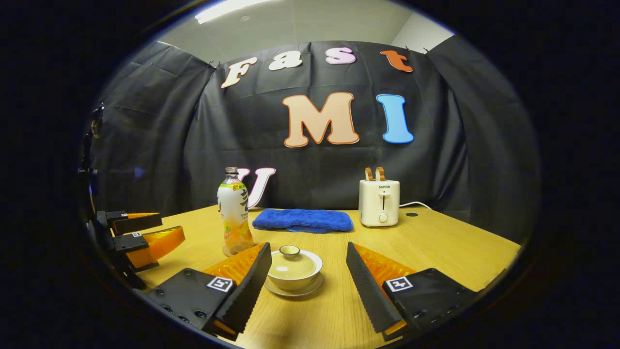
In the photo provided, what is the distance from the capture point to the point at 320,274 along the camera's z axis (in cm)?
22.0

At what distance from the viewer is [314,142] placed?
77.5cm

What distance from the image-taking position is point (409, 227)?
419 mm

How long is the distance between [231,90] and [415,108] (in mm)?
1262

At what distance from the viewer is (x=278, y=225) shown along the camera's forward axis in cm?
47.4

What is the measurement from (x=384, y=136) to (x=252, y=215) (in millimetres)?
776

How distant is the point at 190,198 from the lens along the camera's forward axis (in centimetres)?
92.9

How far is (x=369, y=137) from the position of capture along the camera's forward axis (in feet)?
2.336

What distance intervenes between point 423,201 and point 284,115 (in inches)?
36.28

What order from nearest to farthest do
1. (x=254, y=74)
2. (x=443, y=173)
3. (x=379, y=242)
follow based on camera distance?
(x=379, y=242) → (x=443, y=173) → (x=254, y=74)

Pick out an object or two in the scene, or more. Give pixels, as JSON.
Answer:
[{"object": "wooden table", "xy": [450, 247]}]

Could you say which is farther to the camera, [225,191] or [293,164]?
[293,164]

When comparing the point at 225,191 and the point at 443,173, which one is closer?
the point at 225,191

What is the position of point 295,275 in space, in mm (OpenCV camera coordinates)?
(-21, 147, 169)

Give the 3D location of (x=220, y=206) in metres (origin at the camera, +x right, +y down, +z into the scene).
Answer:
(-0.177, 0.062, 0.261)

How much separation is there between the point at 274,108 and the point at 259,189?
1.752ft

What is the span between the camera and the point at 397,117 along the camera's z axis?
66.2cm

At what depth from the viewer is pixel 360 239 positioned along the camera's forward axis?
387 millimetres
